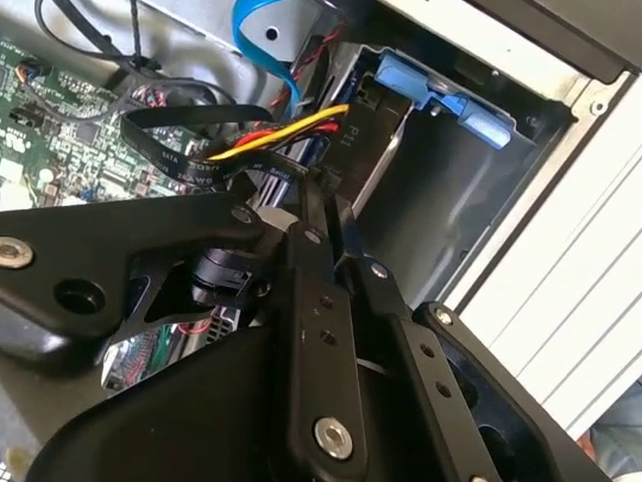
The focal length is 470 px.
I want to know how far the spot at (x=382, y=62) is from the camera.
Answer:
~0.143 metres
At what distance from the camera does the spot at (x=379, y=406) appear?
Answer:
~0.082 metres
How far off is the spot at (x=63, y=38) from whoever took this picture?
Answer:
~0.266 metres
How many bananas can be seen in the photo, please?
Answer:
None
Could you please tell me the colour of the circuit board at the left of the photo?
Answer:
Green
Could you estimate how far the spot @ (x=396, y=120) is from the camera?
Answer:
~0.157 metres
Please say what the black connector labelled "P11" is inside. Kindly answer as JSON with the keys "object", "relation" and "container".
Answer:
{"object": "black connector labelled P11", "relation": "in", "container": "open computer case"}
